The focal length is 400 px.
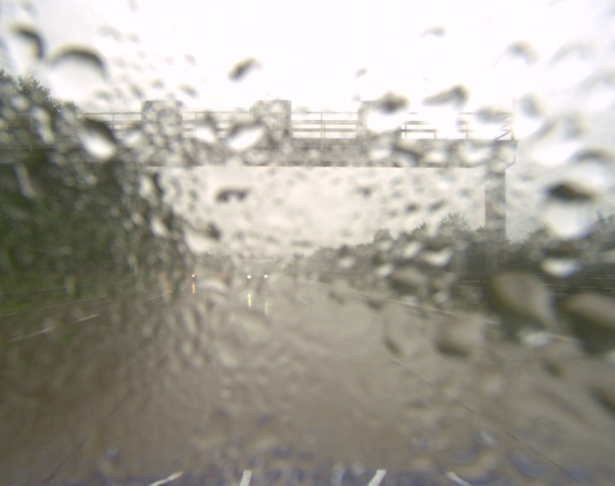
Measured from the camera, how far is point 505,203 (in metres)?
15.6

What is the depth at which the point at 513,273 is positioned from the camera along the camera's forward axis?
15279 mm

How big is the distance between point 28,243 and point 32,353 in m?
21.7

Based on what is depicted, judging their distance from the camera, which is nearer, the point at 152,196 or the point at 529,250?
the point at 529,250

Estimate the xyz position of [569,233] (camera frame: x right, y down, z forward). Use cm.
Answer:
(2597, -68, 4536)

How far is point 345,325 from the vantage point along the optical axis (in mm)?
10894

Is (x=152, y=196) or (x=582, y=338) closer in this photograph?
(x=582, y=338)

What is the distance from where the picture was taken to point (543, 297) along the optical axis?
11.1 m

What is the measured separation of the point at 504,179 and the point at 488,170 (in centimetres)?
68

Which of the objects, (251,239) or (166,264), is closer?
(251,239)

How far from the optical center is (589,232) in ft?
137

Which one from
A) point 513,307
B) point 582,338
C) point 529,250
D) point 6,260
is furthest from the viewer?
point 529,250

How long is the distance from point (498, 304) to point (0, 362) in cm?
1365

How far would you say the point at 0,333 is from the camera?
9695mm

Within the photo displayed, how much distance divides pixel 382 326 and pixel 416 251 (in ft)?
227

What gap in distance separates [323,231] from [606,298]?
11.2 metres

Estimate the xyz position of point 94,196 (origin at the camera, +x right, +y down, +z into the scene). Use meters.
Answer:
(-31.72, -6.87, 54.53)

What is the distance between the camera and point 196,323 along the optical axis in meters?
11.6

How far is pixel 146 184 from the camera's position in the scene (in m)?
67.9

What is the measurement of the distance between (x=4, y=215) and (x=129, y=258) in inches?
611

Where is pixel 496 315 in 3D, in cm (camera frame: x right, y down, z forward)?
(529, 217, 1234)

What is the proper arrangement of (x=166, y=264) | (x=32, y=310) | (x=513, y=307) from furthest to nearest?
(x=166, y=264) > (x=32, y=310) > (x=513, y=307)

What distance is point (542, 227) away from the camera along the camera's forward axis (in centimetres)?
4981
